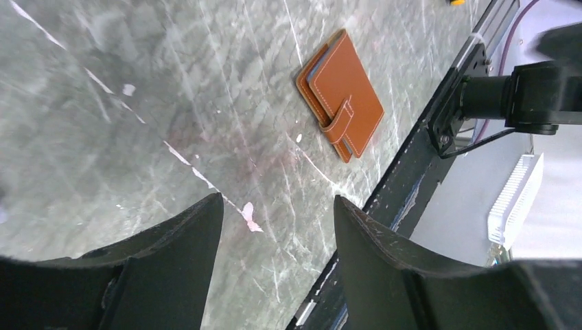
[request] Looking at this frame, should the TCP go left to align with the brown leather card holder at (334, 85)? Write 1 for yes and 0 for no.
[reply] 0
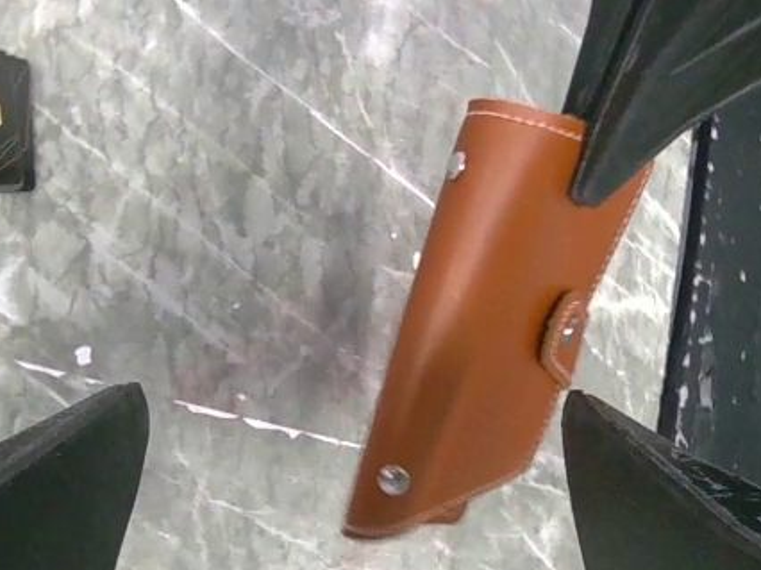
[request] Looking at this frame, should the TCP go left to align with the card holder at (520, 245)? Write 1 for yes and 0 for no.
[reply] 0
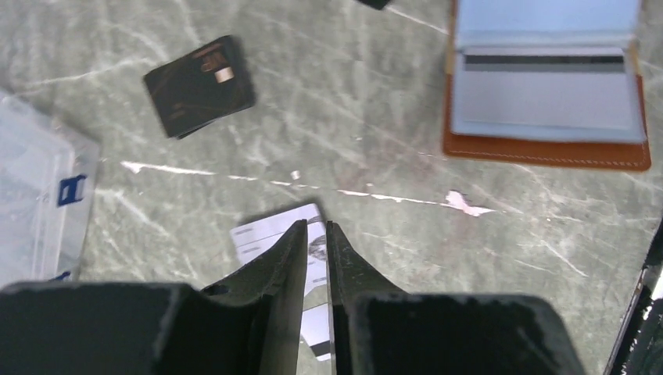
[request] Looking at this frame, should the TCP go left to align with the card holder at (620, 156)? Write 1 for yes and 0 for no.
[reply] 0
